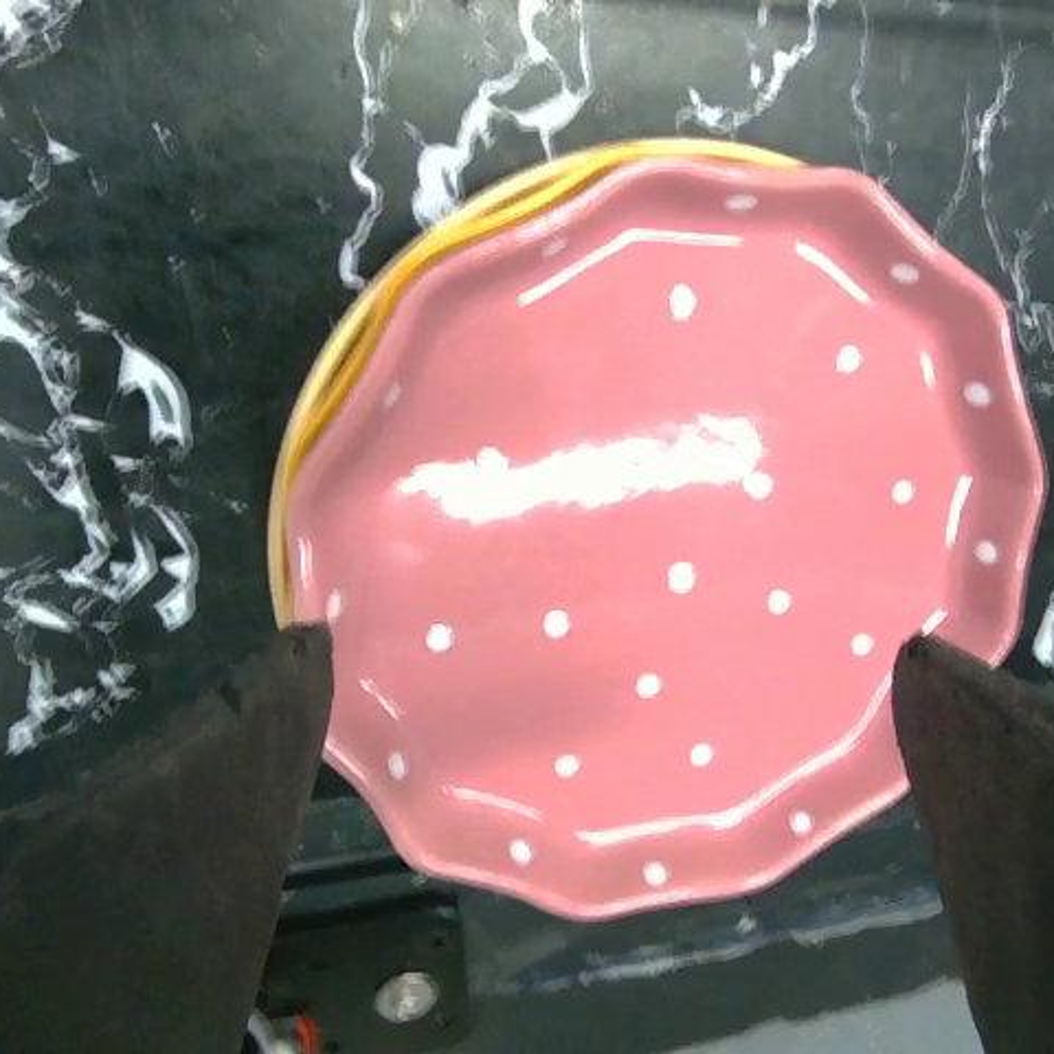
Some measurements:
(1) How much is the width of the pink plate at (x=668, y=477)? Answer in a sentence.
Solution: Side to side, the width of the pink plate at (x=668, y=477) is about 19.0 centimeters.
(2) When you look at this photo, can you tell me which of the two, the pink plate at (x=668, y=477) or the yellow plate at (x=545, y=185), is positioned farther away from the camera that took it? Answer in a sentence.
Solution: From the camera's viewpoint, the farther of the pink plate at (x=668, y=477) and the yellow plate at (x=545, y=185) is the pink plate.
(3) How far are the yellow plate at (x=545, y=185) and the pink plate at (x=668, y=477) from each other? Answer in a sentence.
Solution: Taking depth into account, the yellow plate at (x=545, y=185) and the pink plate at (x=668, y=477) are 7.5 centimeters apart.
